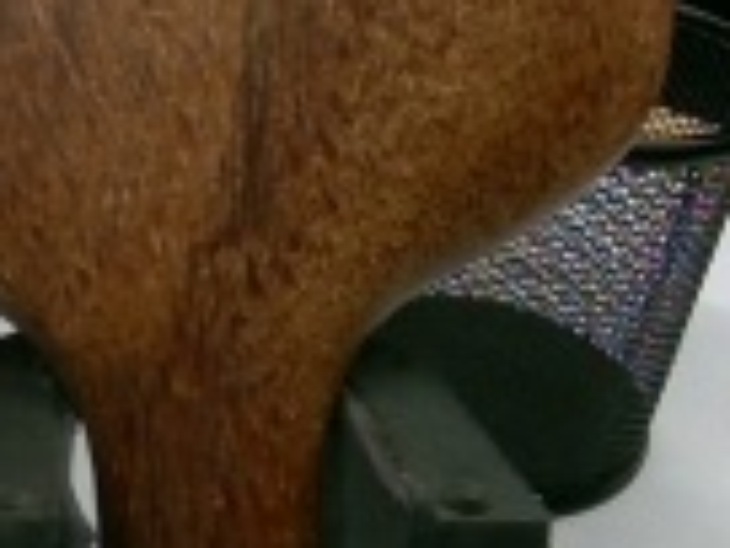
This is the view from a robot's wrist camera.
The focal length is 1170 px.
In this image, the depth of the spot at (652, 437) is roughly 0.31 metres.
Between the spot at (652, 325) and the spot at (56, 110), the lens is nearest to the spot at (56, 110).
Of the spot at (721, 427) and the spot at (24, 115), nearest the camera position is the spot at (24, 115).
Relative to the camera, the spot at (367, 94) sits at a depth of 0.08 metres.
As the crow flies, the spot at (56, 110) to the spot at (367, 94) is 0.02 metres.
Seen from the camera, the spot at (356, 99) lies at a depth of 0.08 metres.
Straight-line distance, the spot at (24, 115) to the spot at (652, 437): 0.26 metres.
